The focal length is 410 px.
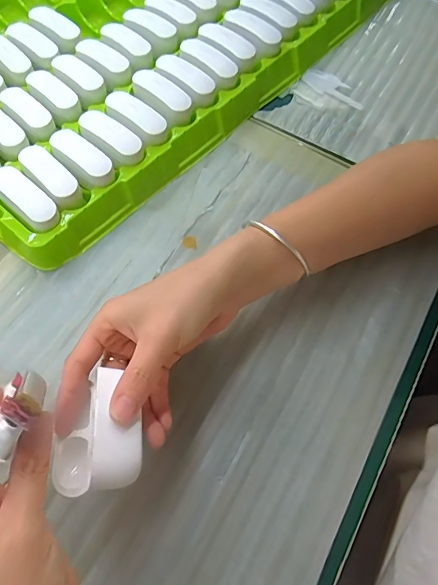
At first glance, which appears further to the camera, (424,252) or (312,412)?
(424,252)

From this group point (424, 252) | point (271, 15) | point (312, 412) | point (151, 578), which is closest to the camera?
point (151, 578)

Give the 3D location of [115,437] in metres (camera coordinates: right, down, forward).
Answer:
(-0.055, 0.075, 0.210)

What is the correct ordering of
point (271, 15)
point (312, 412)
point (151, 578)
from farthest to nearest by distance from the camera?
point (271, 15) → point (312, 412) → point (151, 578)

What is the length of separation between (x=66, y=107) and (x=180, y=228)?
0.148 m

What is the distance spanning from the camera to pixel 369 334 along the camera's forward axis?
32.8 centimetres

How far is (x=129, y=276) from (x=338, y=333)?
0.543 feet

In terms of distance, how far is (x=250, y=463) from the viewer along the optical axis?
279 millimetres

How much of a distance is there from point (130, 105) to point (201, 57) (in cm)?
8.7

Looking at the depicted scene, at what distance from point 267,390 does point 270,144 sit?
0.755 feet

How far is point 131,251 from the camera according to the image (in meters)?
0.331

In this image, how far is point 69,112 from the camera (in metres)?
0.344

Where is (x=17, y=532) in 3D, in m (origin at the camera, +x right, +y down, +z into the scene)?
(-0.086, 0.101, 0.167)

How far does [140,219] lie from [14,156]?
0.378 feet

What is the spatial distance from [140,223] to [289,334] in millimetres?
152

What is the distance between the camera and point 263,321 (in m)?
0.321

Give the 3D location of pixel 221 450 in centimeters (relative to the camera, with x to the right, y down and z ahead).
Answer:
(-0.1, 10.5, 28.0)

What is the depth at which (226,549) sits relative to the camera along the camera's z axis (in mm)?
260

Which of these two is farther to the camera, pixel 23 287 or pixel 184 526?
pixel 23 287

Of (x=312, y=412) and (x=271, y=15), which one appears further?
(x=271, y=15)

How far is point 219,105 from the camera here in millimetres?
369

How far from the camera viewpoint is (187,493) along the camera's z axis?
0.883 ft

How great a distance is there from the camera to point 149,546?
0.252 metres
